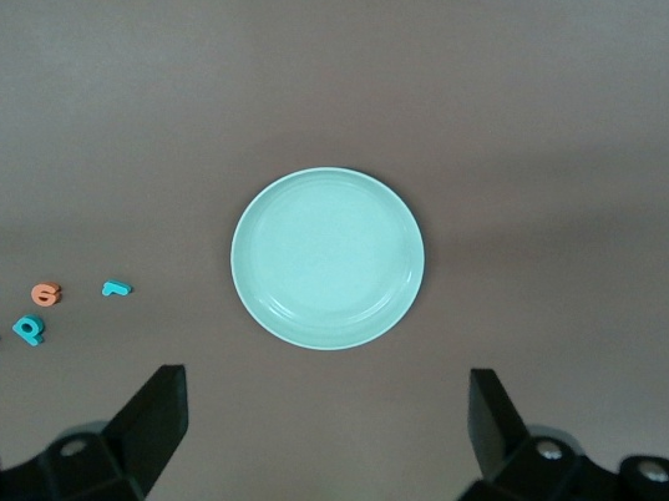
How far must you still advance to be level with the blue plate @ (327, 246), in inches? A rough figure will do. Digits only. 14
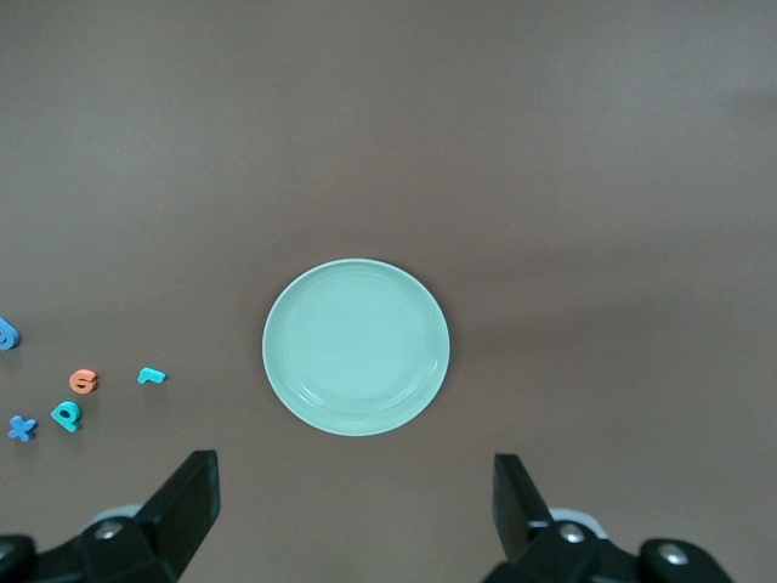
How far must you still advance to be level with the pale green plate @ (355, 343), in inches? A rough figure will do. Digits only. 14
